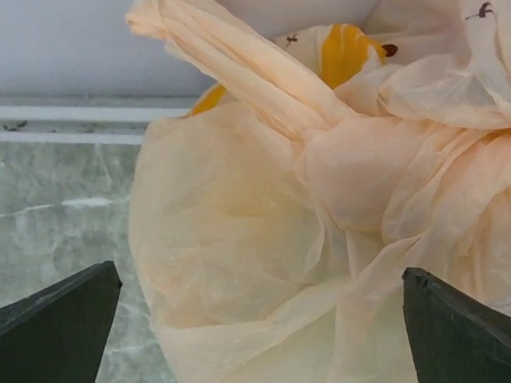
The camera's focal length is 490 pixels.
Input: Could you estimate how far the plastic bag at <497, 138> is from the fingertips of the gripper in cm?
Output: Estimated at 7.8 centimeters.
